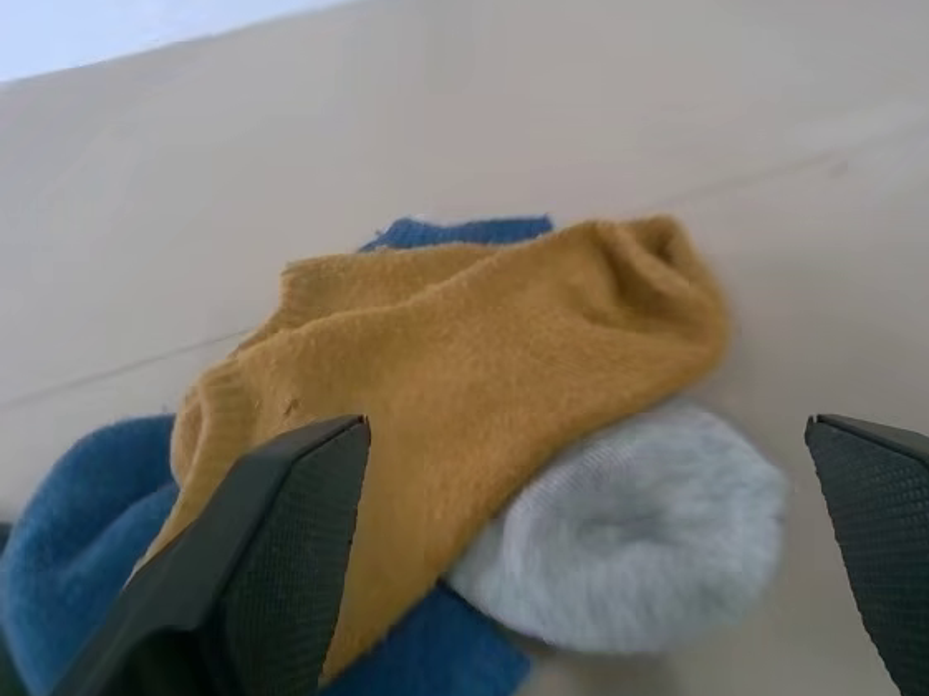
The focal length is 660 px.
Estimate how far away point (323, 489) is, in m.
0.08
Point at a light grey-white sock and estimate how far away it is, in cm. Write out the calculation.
Pixel: (638, 527)
Endpoints: (544, 640), (746, 437)
Size in the image = √((746 − 544)² + (640 − 437)²) = 286 px
Actual size ≈ 6.3 cm
Depth = focal length × actual size ÷ size in the image = 660 × 6.3 ÷ 286 = 14.5 cm
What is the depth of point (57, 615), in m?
0.12
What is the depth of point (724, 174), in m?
0.26
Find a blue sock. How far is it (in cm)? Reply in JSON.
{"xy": [98, 517], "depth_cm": 14.4}
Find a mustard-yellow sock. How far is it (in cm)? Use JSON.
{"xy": [481, 362], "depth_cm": 16.9}
